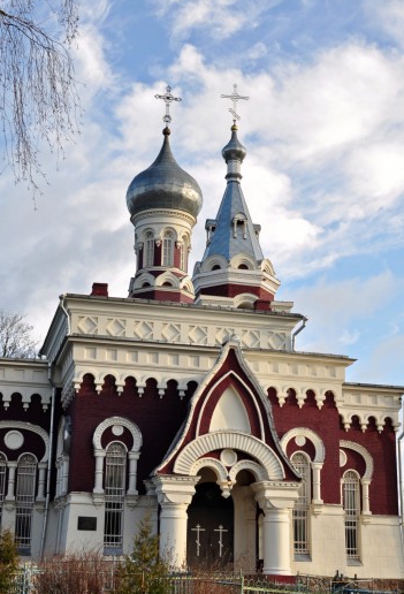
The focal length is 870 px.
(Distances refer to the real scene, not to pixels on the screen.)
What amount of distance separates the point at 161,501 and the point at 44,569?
7.25 m

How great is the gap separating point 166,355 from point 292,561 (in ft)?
21.6

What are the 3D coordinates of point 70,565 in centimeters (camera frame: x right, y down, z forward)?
(-213, 437, 1392)

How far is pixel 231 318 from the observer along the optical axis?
1004 inches

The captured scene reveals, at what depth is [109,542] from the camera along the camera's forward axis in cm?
2226

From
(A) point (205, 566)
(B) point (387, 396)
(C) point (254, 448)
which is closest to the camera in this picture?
(A) point (205, 566)

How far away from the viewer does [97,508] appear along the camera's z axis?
73.1ft

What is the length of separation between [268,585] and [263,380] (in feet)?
30.6

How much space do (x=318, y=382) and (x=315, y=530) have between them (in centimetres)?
421

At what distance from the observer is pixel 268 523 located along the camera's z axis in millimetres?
21787

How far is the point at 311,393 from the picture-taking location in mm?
25288

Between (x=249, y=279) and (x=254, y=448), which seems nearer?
(x=254, y=448)

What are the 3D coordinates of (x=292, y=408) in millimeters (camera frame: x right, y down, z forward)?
(2619, 3199, 25046)

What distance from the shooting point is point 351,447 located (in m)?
26.3

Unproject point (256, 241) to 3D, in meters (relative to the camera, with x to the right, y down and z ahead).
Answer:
(2.02, -2.08, 32.85)

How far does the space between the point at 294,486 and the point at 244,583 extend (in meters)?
8.21

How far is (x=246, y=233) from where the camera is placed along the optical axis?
32639 millimetres

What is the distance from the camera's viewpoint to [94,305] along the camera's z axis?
958 inches

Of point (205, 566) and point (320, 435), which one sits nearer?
point (205, 566)

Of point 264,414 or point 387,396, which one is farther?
point 387,396

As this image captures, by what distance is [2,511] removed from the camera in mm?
23756

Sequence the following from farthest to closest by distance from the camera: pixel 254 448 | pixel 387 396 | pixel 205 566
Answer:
pixel 387 396 → pixel 254 448 → pixel 205 566

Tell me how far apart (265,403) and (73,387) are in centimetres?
515
